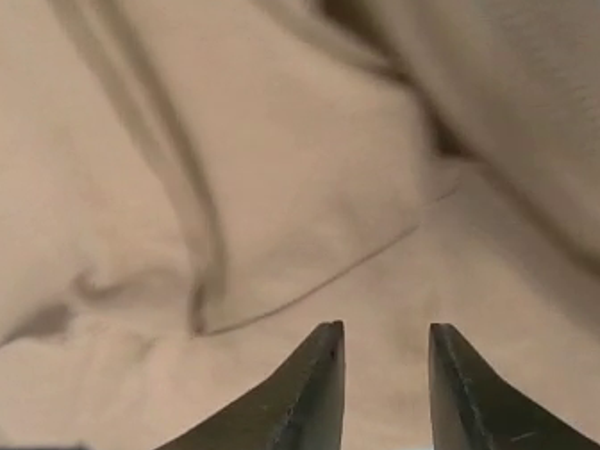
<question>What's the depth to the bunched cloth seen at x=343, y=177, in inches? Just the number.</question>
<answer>7.8</answer>
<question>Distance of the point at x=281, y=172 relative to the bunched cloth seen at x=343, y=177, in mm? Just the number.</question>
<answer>22</answer>
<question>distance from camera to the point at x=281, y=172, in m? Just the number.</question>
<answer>0.211</answer>
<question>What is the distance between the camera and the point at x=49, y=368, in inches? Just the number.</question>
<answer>15.0</answer>
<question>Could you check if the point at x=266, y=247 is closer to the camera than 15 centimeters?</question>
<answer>no</answer>
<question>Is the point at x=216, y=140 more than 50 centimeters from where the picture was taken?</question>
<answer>no</answer>
